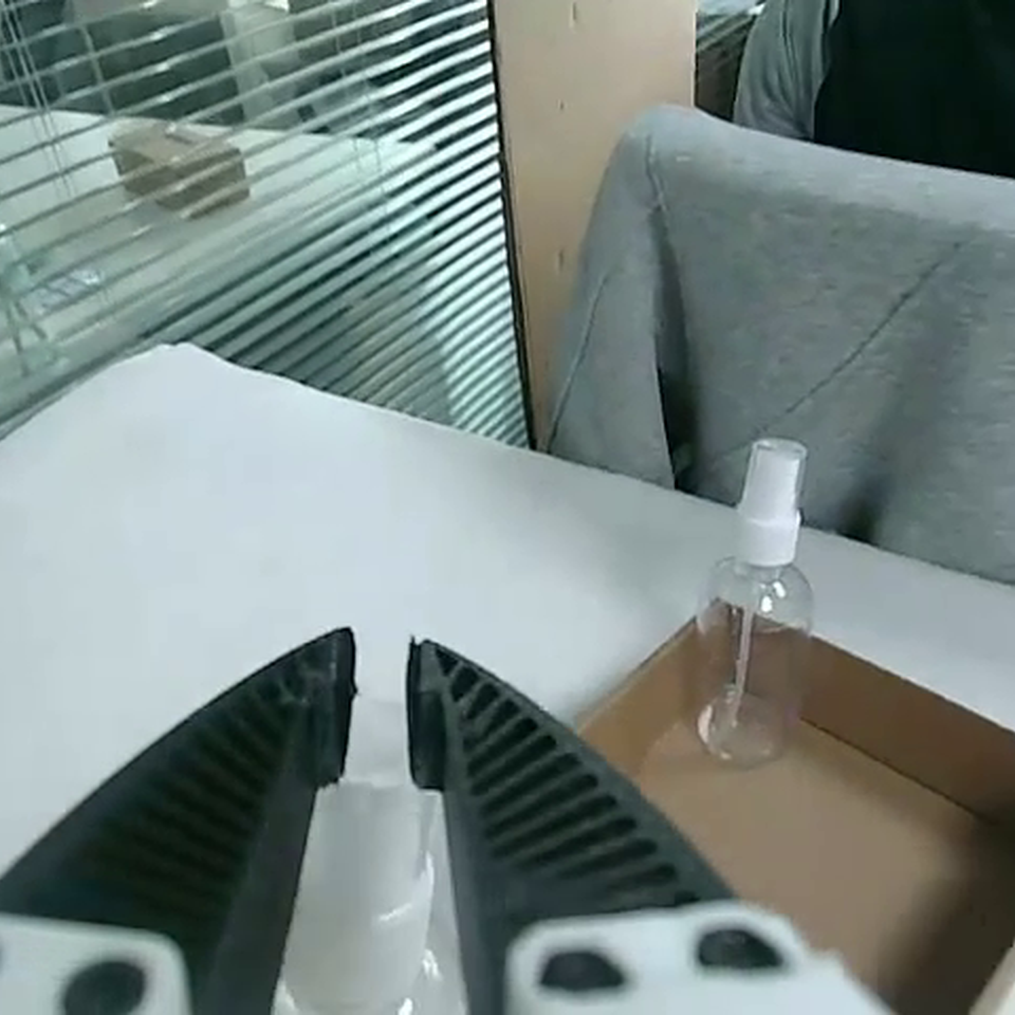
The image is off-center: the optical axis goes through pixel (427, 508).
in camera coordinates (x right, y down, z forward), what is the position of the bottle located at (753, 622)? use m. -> 0.118, 0.041, 0.343
